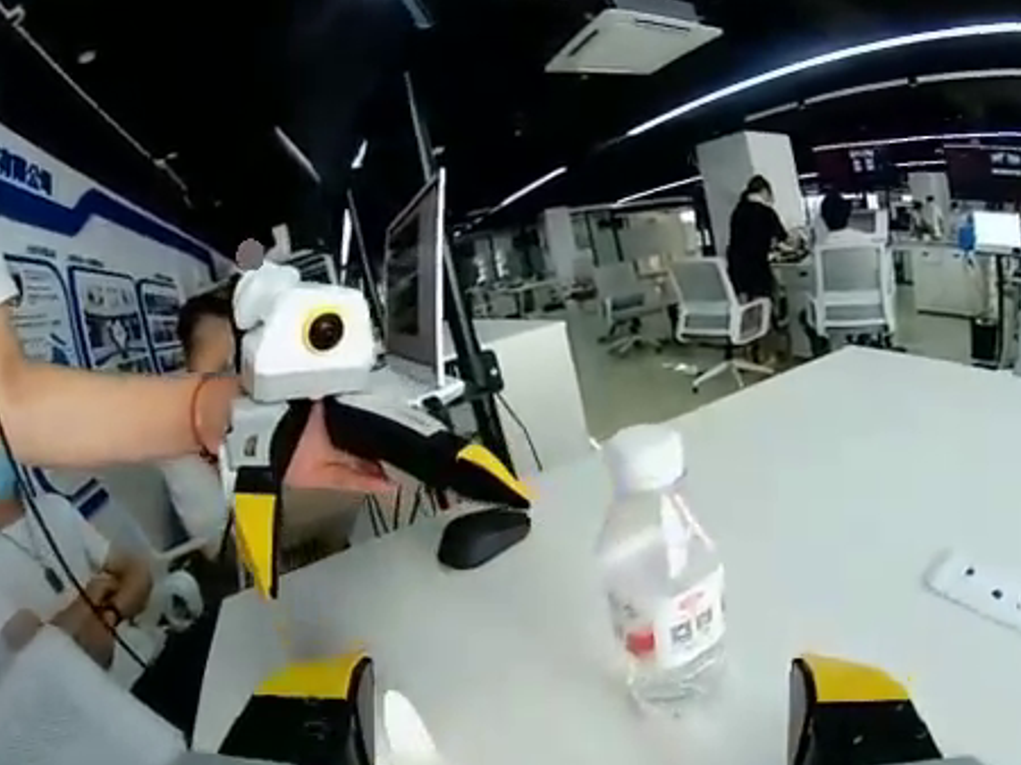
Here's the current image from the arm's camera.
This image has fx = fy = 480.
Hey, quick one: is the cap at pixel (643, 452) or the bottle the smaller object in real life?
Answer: the cap
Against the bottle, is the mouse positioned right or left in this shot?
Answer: left
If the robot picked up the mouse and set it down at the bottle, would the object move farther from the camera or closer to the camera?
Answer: closer
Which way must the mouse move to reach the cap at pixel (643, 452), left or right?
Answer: right
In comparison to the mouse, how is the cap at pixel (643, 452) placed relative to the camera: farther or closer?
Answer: closer
